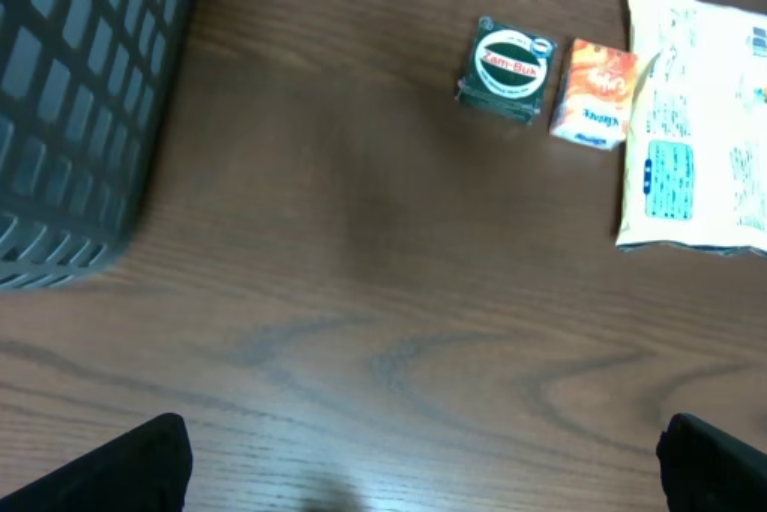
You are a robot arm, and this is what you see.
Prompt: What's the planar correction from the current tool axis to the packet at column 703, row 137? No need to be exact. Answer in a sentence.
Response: Go 212 mm to the right and 3 mm up.

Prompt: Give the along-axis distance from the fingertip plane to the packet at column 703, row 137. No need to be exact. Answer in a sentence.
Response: It's 300 mm.

